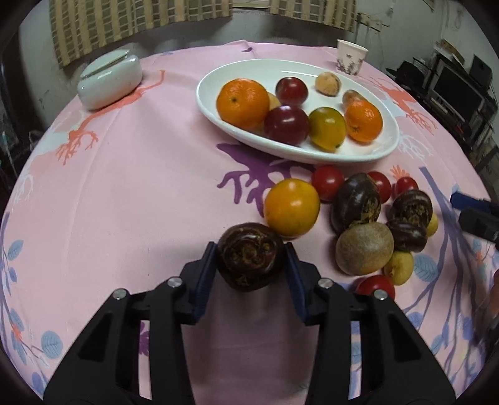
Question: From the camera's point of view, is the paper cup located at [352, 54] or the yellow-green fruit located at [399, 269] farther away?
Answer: the paper cup

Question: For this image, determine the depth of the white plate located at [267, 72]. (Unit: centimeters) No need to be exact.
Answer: 26 cm

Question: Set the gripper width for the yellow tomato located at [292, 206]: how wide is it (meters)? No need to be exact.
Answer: 0.03 m

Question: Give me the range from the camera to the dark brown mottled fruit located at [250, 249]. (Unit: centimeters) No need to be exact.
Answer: 10 cm

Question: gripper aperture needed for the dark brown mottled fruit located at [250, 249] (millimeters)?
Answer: 38 mm

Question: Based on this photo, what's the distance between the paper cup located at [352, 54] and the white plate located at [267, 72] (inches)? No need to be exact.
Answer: 8 in

